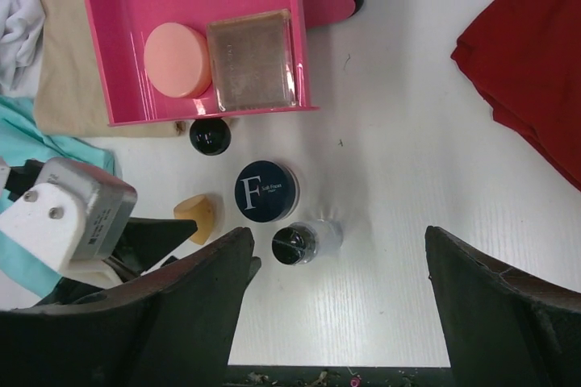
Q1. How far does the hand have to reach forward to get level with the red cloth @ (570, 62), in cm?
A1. 17.4cm

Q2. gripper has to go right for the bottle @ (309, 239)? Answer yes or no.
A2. No

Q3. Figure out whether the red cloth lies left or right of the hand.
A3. Right

